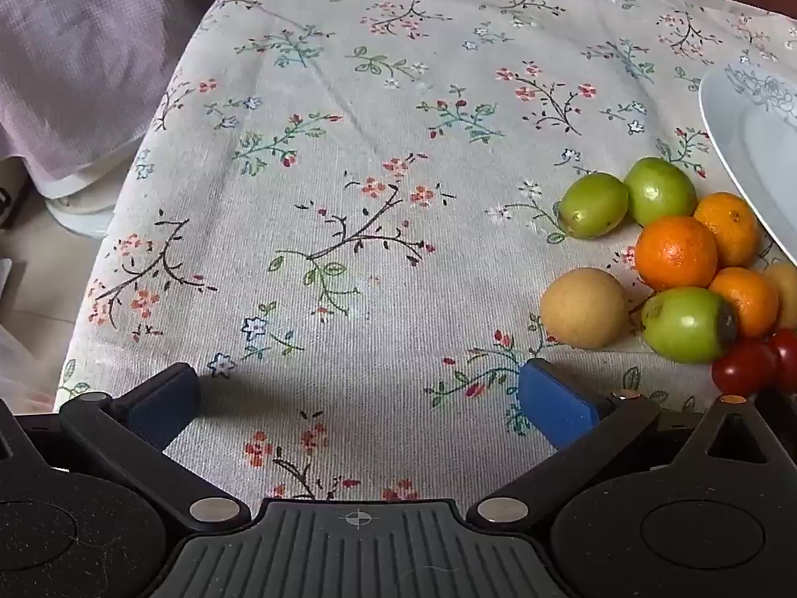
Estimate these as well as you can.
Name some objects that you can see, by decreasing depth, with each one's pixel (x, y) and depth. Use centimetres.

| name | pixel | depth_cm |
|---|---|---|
| green jujube fruit | [597, 202] | 17.3 |
| green jujube fruit | [657, 188] | 17.1 |
| small orange citrus fruit | [735, 228] | 15.5 |
| small orange citrus fruit | [671, 251] | 14.9 |
| small orange citrus fruit | [755, 300] | 13.5 |
| green jujube fruit | [688, 324] | 13.3 |
| red cherry tomato | [749, 366] | 13.2 |

